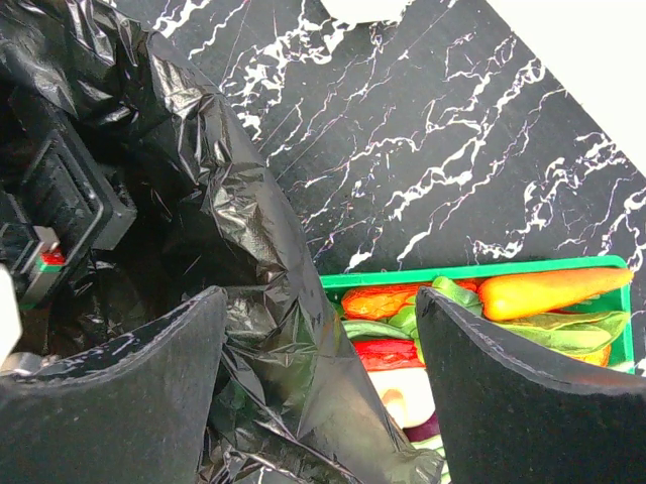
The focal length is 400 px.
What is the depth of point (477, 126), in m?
0.48
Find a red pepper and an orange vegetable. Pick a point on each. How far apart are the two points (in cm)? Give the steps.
Red pepper: pixel (380, 355), depth ≈ 39.2 cm
Orange vegetable: pixel (512, 296), depth ≈ 39.5 cm
Gap across the image ≈ 14.5 cm
Depth gap = 39.5 − 39.2 = 0.3 cm
Total distance = √(gap across the image² + depth gap²) = √(14.5² + 0.3²) = 14.5 cm
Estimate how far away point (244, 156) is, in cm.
17.6
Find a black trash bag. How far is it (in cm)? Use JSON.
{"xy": [297, 373], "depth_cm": 17.5}
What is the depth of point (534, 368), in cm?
7.3
